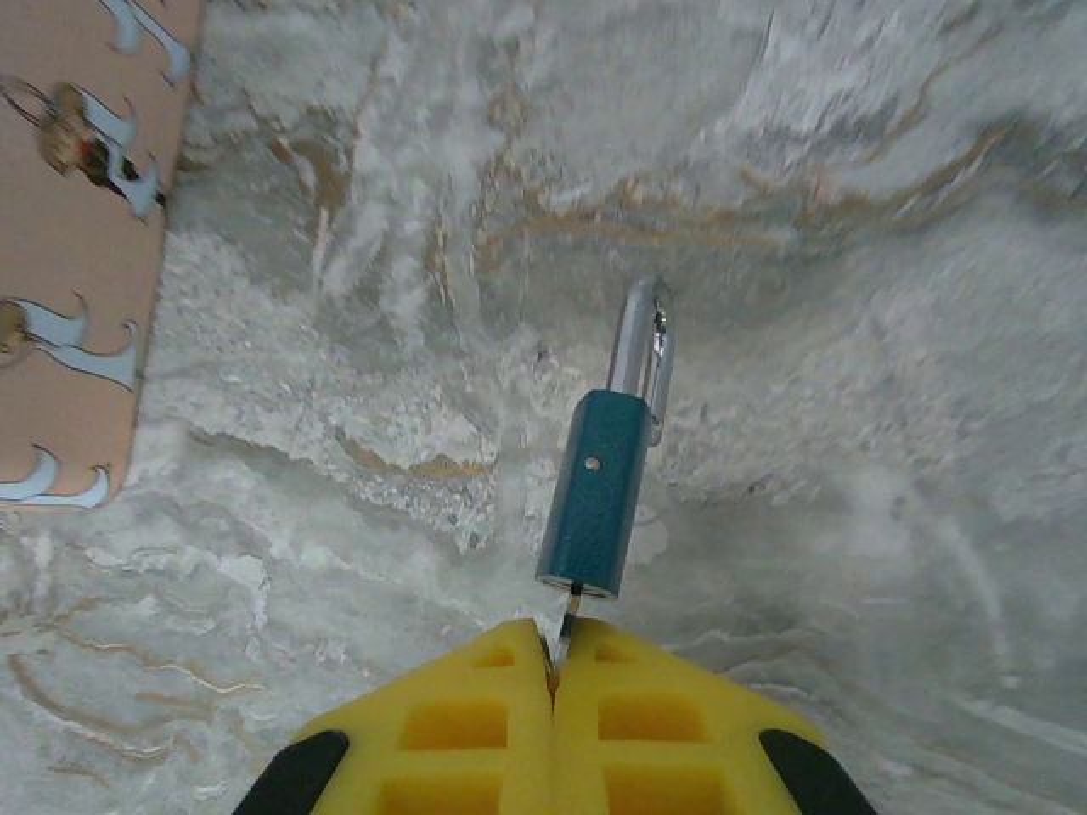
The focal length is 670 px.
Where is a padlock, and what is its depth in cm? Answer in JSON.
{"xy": [617, 425], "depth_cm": 8.8}
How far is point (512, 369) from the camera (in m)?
0.144
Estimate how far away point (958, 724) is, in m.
0.114
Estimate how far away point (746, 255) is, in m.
0.136
